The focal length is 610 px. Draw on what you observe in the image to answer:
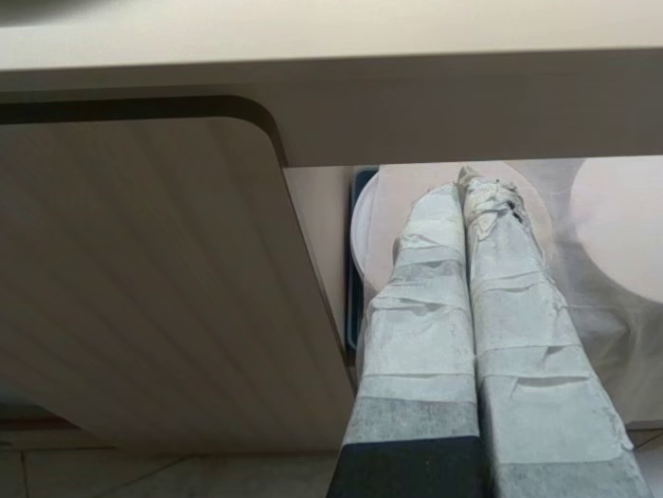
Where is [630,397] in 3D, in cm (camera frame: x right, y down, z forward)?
(39.7, 19.9, 76.2)

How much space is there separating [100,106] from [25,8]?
6.6 cm

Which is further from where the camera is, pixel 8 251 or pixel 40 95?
pixel 8 251

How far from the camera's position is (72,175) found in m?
0.400

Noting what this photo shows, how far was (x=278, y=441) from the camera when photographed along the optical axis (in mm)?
1007

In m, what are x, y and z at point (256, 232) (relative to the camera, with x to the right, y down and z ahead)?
(-0.053, -0.012, 0.450)

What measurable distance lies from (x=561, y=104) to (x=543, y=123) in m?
0.021

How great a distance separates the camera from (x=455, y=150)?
1.239 ft

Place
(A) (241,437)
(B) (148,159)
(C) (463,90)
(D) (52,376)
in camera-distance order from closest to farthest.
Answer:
(C) (463,90), (B) (148,159), (D) (52,376), (A) (241,437)

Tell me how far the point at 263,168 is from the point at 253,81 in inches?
2.91

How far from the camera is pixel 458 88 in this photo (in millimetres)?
316

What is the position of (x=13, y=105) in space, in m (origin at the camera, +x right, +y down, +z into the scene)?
(-0.175, -0.080, 0.356)

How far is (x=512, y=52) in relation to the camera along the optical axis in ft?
0.957

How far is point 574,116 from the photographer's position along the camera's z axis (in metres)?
0.338

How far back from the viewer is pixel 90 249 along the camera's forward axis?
48.0cm

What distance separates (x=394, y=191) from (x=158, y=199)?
38.5 cm

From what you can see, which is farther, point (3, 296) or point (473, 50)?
point (3, 296)

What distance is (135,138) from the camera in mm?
364

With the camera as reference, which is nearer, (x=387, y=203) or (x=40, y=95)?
(x=40, y=95)

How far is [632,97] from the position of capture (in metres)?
0.319

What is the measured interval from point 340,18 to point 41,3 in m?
0.166

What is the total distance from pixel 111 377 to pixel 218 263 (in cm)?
32.2

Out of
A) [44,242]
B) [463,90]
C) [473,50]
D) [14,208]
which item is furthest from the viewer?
[44,242]
